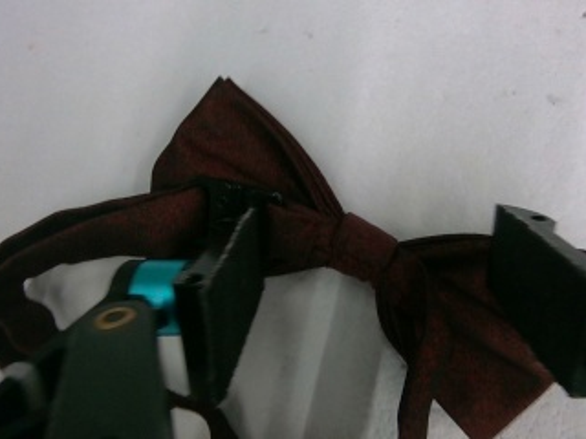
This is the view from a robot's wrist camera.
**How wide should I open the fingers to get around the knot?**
Around 0.5 in.

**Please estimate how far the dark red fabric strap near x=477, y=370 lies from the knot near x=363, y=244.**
Around 1.5 in.

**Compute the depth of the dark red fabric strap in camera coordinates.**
Around 3.6 in.

